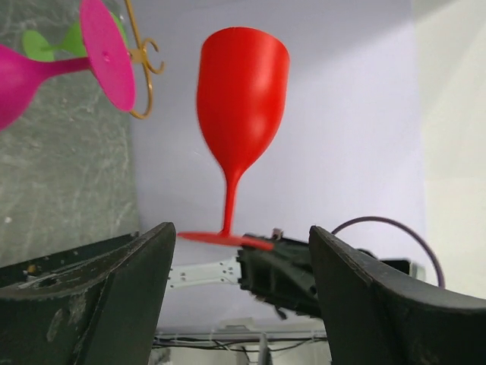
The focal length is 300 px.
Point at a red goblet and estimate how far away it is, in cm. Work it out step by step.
Location: (245, 62)
Endpoints: (224, 245), (247, 28)
Span in pixels = sqrt((247 - 224)^2 + (245 - 28)^2) = 218 px
Actual span: about 16.9 cm
Depth = focal length * actual span / span in pixels = 300 * 16.9 / 218 = 23.3 cm
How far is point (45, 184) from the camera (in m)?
0.56
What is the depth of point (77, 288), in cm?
6.5
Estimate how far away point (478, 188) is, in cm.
77.2
